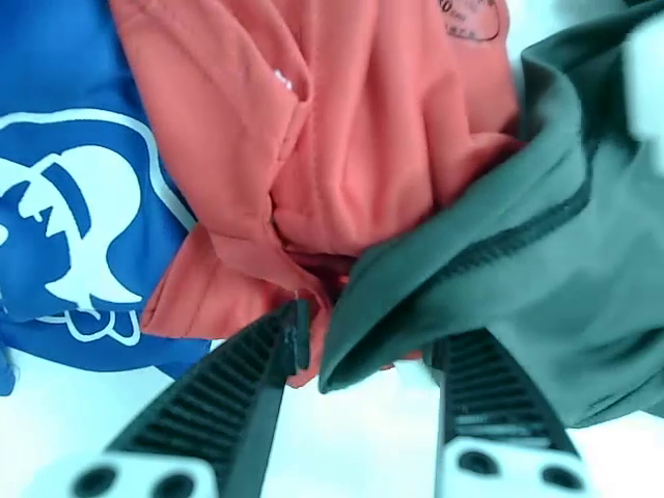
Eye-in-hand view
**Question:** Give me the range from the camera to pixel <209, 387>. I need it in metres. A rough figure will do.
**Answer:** Pixel <209, 387> sits about 0.10 m away.

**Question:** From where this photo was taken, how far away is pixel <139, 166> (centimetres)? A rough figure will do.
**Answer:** Around 17 cm.

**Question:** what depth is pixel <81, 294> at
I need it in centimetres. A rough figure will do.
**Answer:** Looks like 18 cm.

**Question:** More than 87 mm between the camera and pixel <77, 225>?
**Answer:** Yes.

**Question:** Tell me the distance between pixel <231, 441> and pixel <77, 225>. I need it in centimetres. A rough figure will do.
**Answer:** Around 12 cm.

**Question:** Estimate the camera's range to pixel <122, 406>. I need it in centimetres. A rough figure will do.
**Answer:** Estimated at 23 cm.

